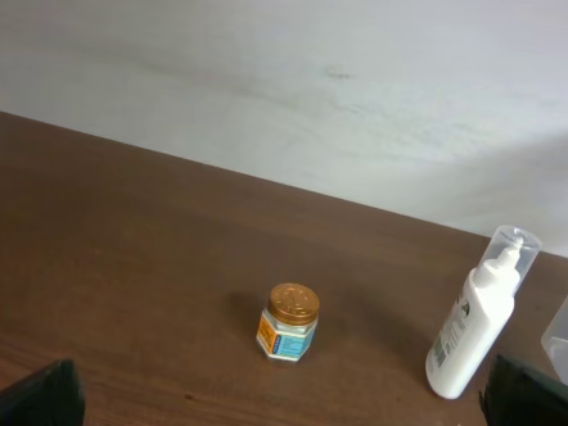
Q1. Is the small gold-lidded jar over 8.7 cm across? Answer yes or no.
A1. no

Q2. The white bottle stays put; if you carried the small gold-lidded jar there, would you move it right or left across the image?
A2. right

